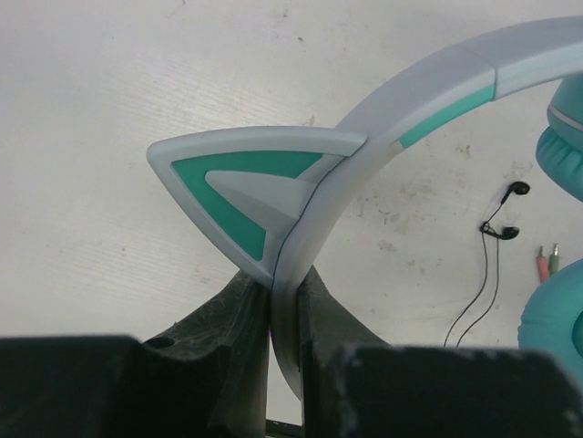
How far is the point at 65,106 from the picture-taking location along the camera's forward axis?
1.223 feet

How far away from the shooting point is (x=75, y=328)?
1.317 feet

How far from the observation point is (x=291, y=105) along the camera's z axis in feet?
1.307

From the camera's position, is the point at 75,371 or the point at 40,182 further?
the point at 40,182

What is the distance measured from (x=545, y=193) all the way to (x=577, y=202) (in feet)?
0.145

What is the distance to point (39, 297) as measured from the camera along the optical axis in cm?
39.3

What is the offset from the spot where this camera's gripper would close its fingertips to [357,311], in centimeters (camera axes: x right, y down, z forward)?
(7.7, 8.4, 28.7)

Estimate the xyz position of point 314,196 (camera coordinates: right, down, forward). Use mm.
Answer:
(6, -6, 99)

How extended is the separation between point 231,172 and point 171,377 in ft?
0.193

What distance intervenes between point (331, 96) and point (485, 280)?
0.897 feet

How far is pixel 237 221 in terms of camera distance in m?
0.102

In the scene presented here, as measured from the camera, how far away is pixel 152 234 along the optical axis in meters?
0.399

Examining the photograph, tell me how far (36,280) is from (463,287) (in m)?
0.455

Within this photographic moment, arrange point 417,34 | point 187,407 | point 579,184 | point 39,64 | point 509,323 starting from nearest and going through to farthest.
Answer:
point 187,407
point 579,184
point 39,64
point 417,34
point 509,323

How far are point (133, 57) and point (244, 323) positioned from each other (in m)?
0.364

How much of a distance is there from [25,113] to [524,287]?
0.561 metres

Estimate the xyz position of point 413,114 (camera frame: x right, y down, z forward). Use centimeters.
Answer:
(2.6, -2.2, 8.5)

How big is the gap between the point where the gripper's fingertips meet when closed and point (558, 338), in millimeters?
114

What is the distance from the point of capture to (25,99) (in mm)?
368

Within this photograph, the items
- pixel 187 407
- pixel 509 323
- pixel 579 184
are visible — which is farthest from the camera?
pixel 509 323

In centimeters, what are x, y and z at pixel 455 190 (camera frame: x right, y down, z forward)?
(18.1, -3.2, 43.2)

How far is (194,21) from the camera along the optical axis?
377mm

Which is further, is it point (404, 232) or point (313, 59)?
point (404, 232)

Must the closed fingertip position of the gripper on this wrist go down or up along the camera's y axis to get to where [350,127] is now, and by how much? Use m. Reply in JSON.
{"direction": "up", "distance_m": 0.041}

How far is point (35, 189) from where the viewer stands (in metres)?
0.379

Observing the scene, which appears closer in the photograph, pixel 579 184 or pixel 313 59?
pixel 579 184

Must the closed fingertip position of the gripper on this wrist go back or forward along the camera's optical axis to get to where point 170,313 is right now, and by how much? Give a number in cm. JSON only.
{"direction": "forward", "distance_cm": 26.2}
